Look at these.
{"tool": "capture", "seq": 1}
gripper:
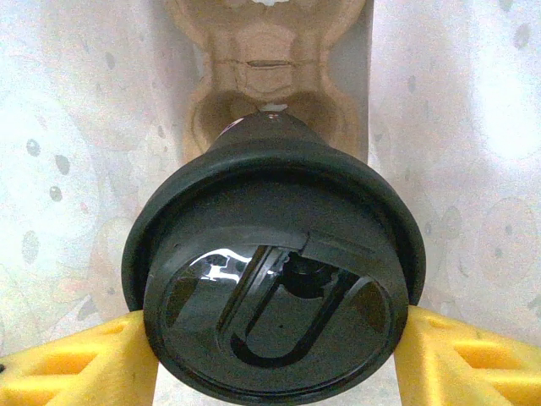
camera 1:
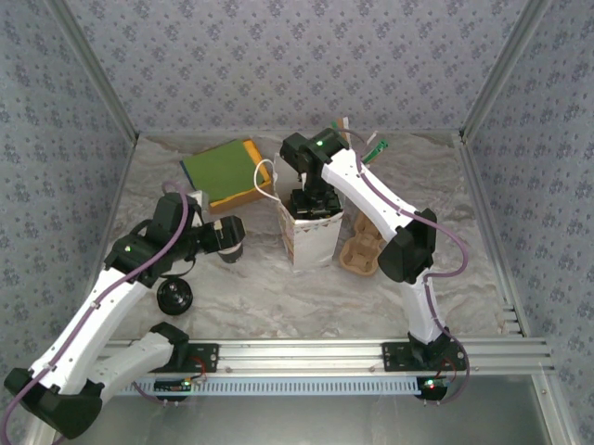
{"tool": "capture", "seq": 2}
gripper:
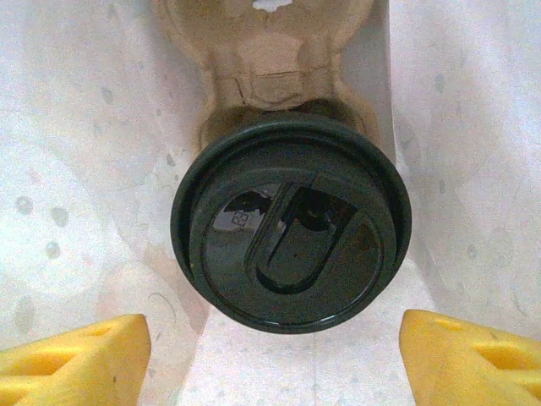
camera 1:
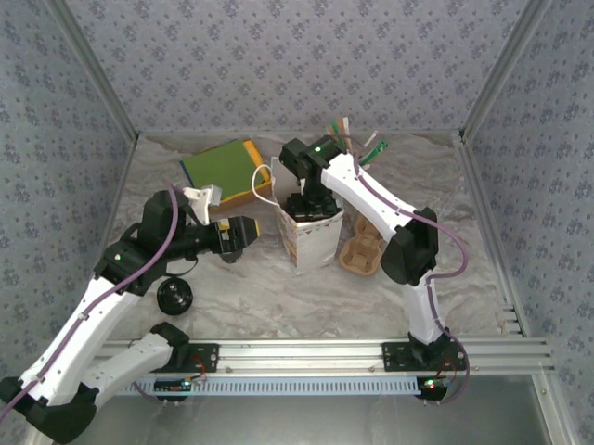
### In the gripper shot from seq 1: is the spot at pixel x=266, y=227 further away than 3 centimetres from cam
Yes.

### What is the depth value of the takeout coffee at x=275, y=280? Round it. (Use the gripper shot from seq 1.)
8 centimetres.

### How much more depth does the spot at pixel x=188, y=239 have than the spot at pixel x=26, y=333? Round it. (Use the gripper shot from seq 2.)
3 centimetres.

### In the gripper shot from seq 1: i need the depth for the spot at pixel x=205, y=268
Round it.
8 centimetres.

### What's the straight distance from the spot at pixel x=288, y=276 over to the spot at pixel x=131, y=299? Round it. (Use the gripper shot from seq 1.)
5 centimetres.

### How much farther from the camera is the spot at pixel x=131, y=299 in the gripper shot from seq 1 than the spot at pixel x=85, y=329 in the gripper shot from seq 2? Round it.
2 centimetres.

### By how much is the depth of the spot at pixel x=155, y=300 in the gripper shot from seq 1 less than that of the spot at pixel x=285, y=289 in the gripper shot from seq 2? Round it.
4 centimetres.

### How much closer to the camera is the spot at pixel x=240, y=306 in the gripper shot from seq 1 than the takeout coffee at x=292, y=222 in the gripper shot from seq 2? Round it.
2 centimetres.

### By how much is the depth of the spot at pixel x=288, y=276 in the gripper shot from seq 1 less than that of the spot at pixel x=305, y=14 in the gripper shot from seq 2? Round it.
9 centimetres.

